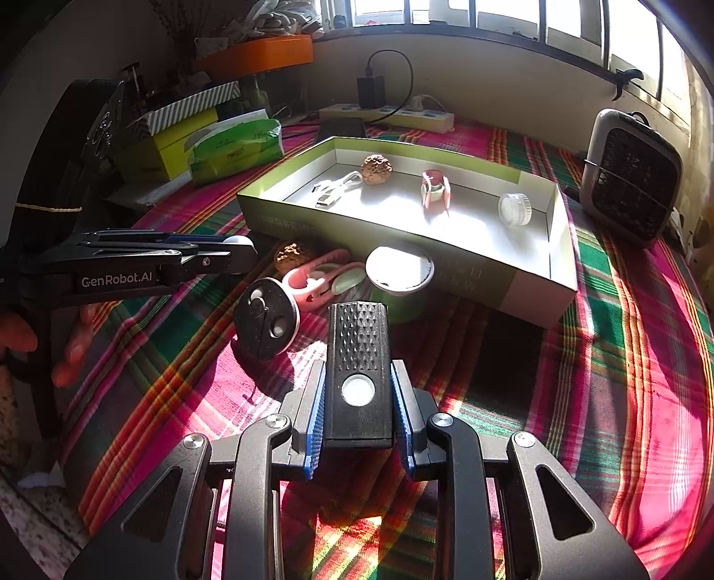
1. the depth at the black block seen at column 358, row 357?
112 millimetres
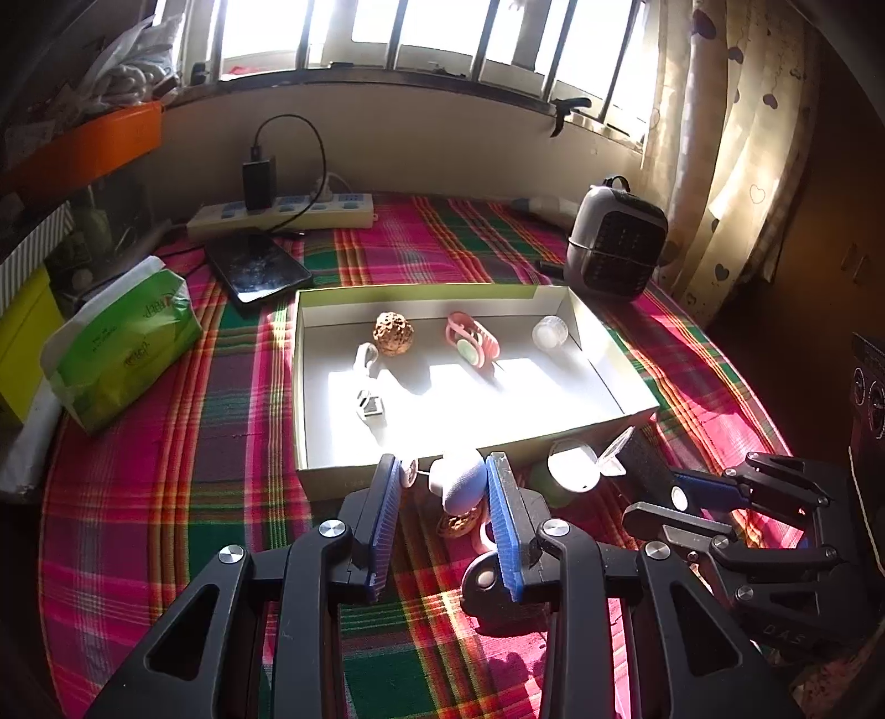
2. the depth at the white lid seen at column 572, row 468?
174 millimetres
